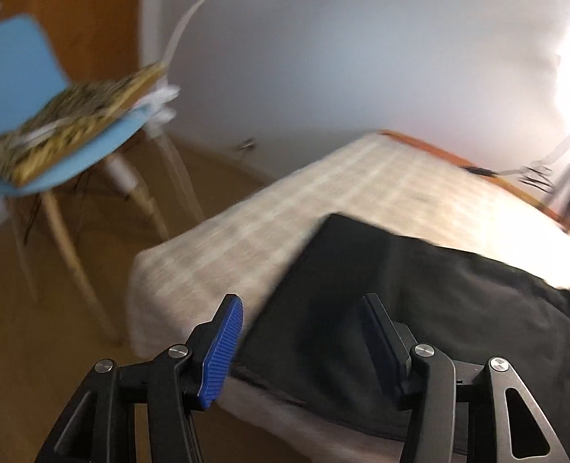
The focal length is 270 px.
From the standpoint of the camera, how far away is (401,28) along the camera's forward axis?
45.6 cm

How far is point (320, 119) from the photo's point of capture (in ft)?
2.474

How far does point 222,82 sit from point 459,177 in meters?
0.916

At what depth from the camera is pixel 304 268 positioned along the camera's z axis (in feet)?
0.791

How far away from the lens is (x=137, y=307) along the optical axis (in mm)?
247

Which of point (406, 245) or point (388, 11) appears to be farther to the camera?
point (388, 11)

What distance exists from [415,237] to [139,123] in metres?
0.508

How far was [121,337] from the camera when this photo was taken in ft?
1.777

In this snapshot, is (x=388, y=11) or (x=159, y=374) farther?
(x=388, y=11)

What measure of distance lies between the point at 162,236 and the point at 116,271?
0.188m

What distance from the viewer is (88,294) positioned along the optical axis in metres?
0.458

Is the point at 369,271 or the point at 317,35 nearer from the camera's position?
the point at 369,271

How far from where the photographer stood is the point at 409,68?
504 millimetres

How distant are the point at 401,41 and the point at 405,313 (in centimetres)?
62.3

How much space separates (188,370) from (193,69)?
1.258 metres

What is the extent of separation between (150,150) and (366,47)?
1175 mm

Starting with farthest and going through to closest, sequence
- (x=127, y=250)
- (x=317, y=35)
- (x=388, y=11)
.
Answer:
(x=127, y=250) → (x=317, y=35) → (x=388, y=11)

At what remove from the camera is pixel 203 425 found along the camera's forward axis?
41.7cm

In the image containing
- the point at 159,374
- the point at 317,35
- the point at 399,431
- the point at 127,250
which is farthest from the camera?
the point at 127,250

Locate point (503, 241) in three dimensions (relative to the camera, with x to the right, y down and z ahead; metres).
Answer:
(0.316, 0.014, 0.290)

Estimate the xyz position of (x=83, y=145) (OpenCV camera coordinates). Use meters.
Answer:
(-0.304, -0.127, 0.298)

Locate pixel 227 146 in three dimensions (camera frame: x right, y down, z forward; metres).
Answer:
(-0.253, -0.369, 1.104)

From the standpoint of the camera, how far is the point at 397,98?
0.568 meters
